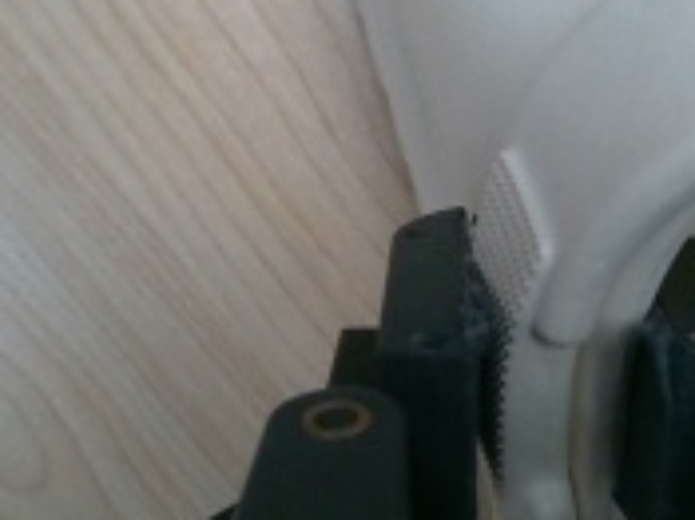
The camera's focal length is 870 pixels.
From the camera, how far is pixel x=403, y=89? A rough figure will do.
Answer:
15 centimetres
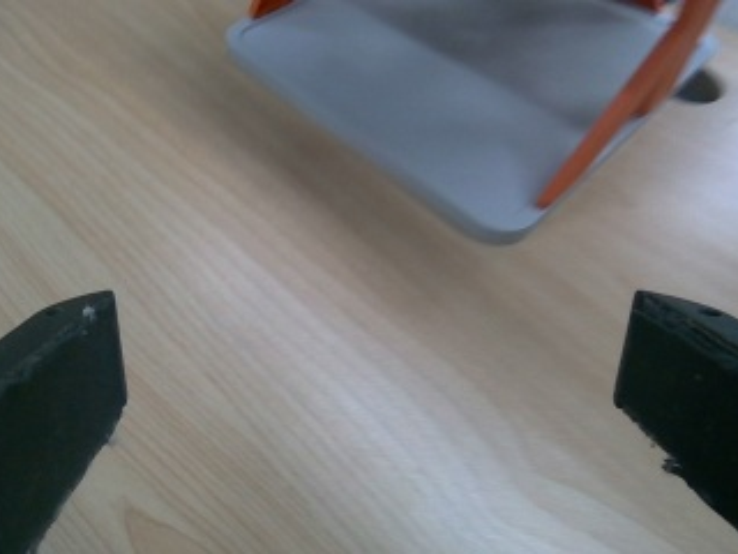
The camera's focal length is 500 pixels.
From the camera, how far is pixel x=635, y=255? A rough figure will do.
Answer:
27 centimetres
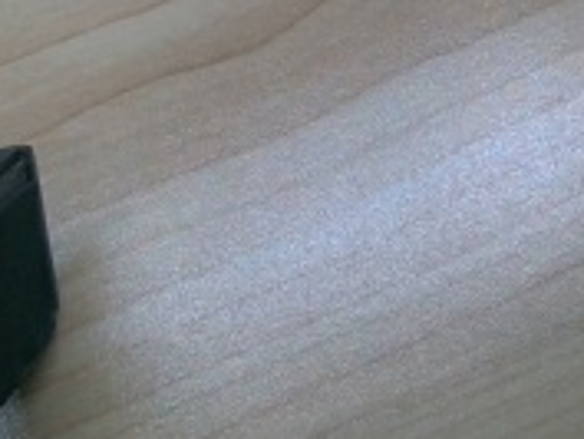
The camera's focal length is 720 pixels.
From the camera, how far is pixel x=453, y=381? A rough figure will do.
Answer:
10 centimetres
